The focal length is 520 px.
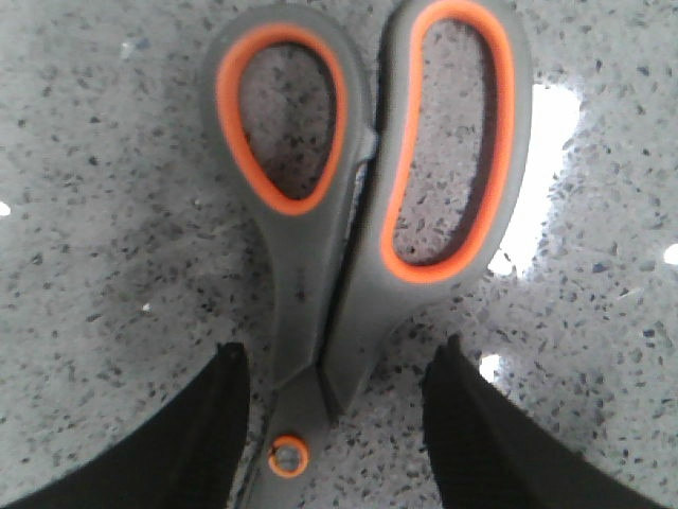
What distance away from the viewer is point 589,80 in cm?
12.8

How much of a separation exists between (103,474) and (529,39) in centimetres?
12.5

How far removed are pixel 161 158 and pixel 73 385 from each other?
7.0 cm

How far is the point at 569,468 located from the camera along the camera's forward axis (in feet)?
0.232

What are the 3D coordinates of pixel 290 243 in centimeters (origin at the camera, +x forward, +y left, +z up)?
(13.0, 1.2, -0.2)

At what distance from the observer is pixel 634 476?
139 mm

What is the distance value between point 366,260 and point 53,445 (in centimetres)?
10.8

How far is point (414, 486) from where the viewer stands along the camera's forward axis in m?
0.146

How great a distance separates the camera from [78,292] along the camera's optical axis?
14.7 cm

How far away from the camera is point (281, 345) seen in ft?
0.440

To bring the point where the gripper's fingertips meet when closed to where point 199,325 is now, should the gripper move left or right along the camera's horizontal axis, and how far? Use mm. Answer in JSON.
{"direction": "left", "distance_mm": 38}

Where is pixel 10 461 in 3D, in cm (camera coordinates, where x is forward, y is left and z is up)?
(15.6, 9.8, -6.8)

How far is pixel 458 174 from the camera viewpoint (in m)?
0.134

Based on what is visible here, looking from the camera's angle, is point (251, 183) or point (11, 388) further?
point (11, 388)

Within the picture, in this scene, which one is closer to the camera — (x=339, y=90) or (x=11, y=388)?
(x=339, y=90)

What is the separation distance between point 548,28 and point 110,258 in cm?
12.8

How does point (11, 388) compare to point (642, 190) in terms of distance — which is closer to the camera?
point (642, 190)

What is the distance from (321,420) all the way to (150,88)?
9.7 cm

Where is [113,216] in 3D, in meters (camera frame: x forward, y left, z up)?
(0.143, 0.061, 0.005)

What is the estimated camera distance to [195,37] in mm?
135

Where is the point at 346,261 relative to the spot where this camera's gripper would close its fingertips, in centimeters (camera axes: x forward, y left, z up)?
(1.4, -0.2, 2.6)

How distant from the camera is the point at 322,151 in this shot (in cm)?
13.7

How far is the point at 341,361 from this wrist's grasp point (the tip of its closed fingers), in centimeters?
1.7

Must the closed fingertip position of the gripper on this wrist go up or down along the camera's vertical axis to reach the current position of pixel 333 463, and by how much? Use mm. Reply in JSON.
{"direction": "down", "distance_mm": 32}

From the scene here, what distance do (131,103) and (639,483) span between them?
0.550 feet
